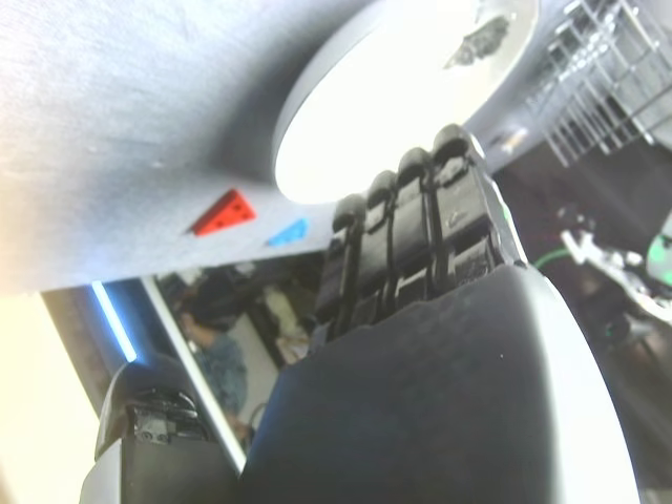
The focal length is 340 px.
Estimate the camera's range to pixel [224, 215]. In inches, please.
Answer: Approximately 10.5 in.
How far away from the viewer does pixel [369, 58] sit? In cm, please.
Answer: Approximately 21.1 cm.
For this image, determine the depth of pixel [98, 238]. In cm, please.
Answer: Approximately 21.3 cm.
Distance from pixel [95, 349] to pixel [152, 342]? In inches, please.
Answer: Approximately 3.2 in.
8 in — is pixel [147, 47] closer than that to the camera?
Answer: Yep.
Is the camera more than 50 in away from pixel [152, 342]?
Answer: Nope.
